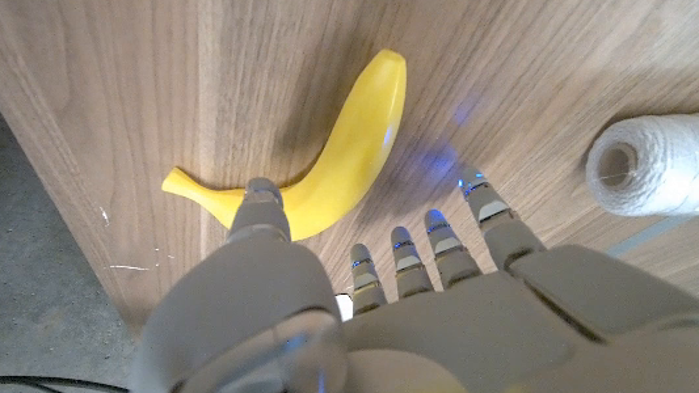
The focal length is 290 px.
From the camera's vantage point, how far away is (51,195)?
0.735 feet

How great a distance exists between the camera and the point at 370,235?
0.251m

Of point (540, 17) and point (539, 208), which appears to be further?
point (539, 208)

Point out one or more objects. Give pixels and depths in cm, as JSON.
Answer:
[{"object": "toy banana", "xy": [325, 167], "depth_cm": 16.6}]

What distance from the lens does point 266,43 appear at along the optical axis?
14.5 cm

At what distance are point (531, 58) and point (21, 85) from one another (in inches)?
10.48

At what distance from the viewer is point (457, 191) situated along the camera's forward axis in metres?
0.211

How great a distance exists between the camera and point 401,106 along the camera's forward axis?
0.474 feet

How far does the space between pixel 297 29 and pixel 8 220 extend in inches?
39.40

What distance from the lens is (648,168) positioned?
0.142 meters

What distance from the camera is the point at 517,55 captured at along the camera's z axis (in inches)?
5.75

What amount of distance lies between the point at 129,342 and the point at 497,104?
876 mm

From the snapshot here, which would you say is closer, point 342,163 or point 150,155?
point 342,163

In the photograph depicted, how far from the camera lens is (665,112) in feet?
0.542

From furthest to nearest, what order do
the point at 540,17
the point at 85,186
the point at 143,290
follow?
the point at 143,290, the point at 85,186, the point at 540,17

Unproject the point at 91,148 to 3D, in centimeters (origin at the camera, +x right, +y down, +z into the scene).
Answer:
(-16.5, -2.7, 19.1)

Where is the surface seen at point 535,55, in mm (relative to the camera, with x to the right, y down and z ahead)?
(91, -63, 146)
